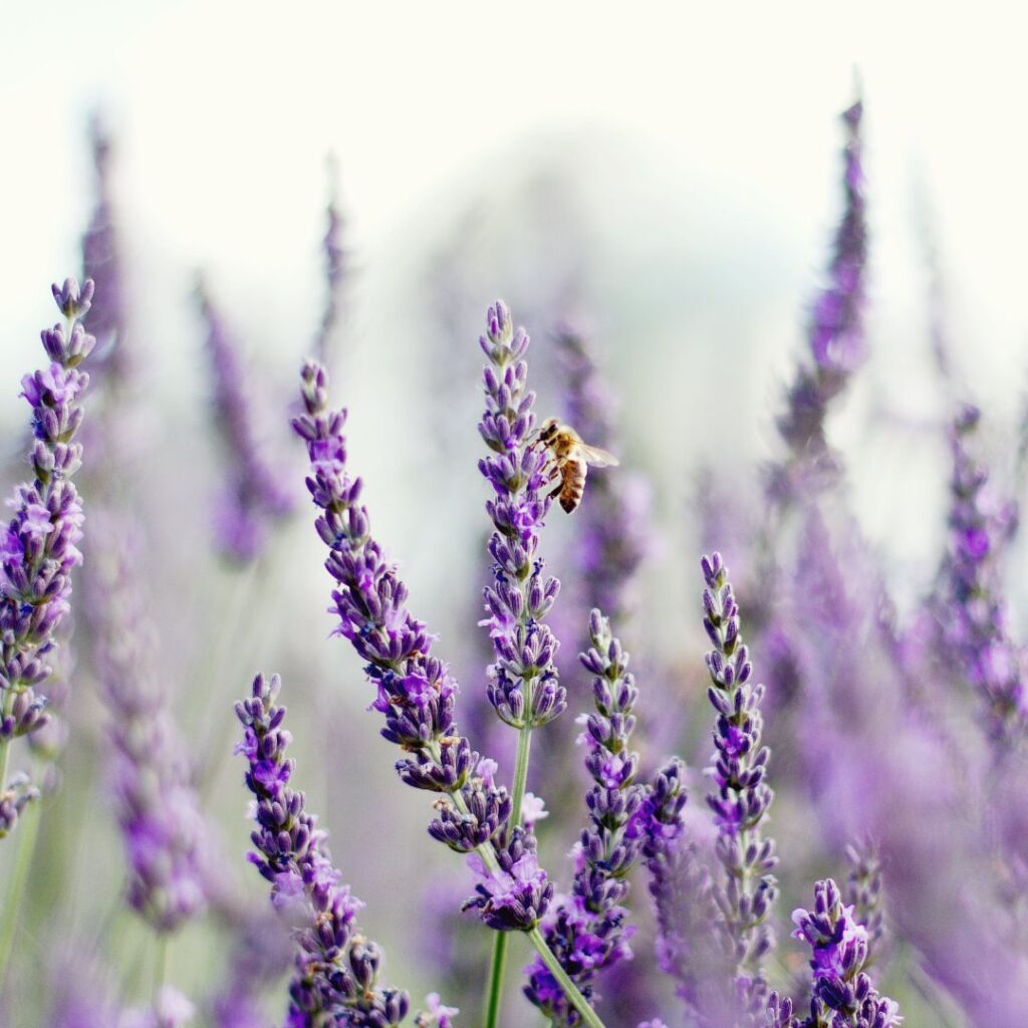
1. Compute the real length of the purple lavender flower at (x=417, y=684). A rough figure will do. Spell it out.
Seven centimetres.
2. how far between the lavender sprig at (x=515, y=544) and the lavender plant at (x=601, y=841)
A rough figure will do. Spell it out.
Four centimetres.
